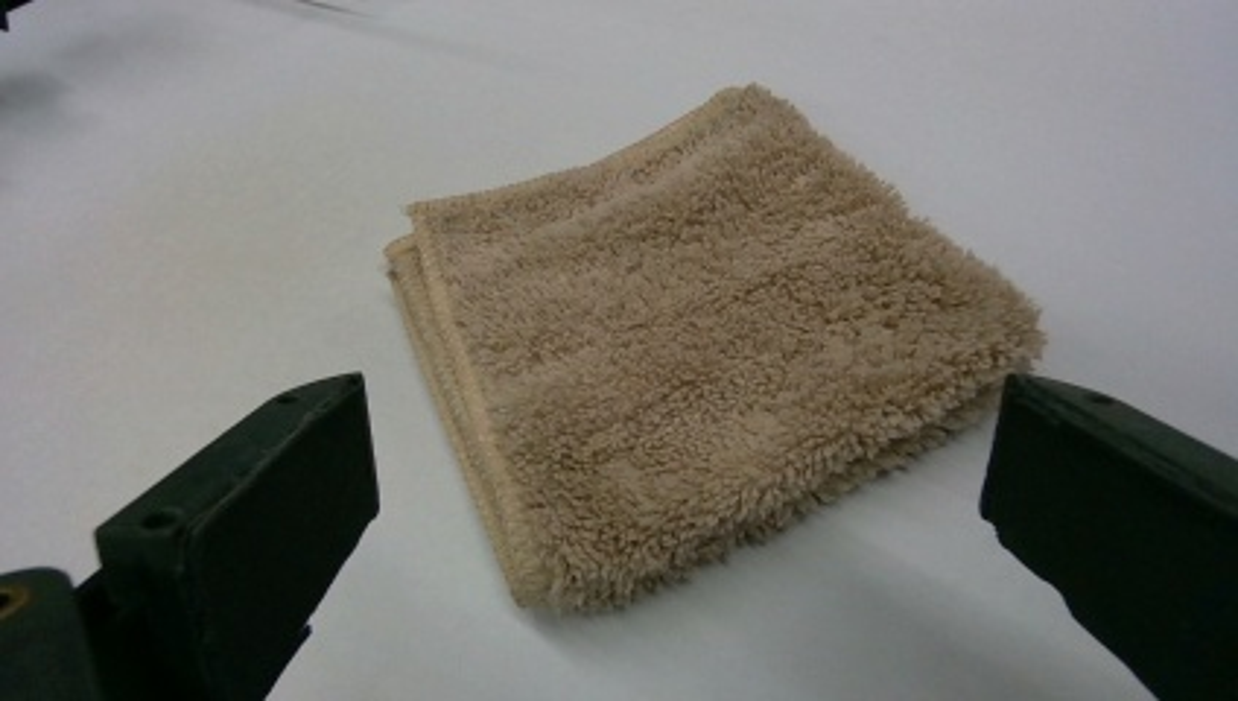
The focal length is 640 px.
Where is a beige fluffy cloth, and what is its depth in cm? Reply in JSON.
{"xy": [708, 334], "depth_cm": 15.3}
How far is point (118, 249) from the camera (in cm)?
25.2
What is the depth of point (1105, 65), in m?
0.206
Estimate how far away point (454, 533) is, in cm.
14.8
